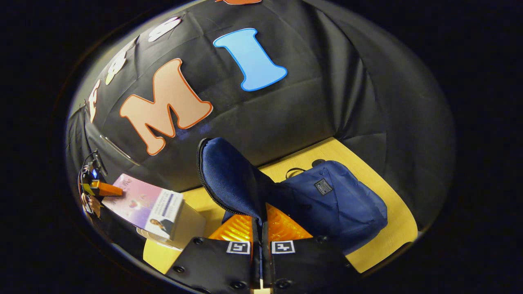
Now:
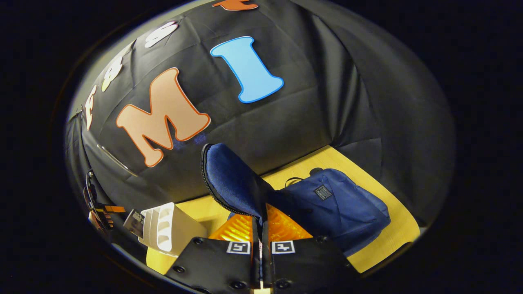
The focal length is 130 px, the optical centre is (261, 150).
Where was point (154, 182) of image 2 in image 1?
[156, 171]
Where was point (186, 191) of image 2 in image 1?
[187, 180]
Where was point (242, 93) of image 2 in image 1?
[245, 82]
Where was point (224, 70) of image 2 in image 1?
[227, 59]
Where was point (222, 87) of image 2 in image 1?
[225, 76]
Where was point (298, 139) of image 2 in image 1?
[301, 129]
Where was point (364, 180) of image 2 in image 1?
[367, 174]
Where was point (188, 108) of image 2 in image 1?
[190, 96]
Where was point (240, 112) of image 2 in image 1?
[242, 100]
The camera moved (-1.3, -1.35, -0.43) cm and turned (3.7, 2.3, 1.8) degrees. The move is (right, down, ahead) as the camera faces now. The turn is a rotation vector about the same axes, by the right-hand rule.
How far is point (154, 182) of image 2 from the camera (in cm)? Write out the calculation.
Same point in image 1: (156, 171)
Lens distortion: too large to triangulate
Depth: about 48.8 cm
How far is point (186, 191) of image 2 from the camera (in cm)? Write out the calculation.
Same point in image 1: (187, 180)
Lens distortion: too large to triangulate
Depth: about 53.4 cm
